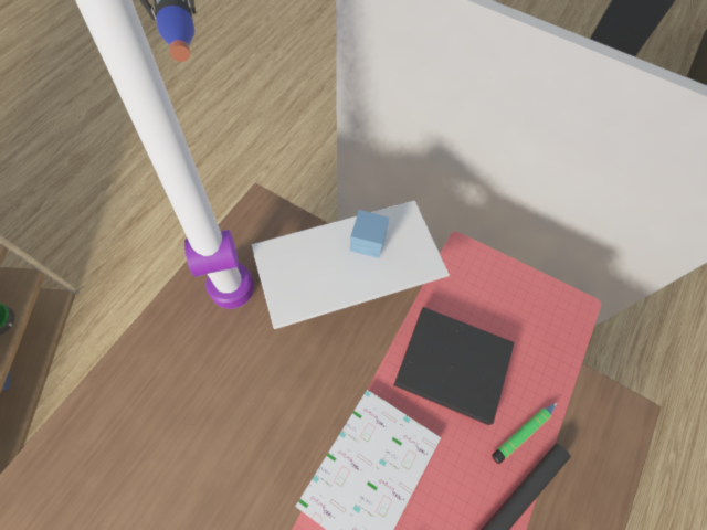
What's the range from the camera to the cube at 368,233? about 64.4 centimetres
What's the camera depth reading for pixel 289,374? about 66.0 centimetres
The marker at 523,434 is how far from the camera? about 61.8 centimetres
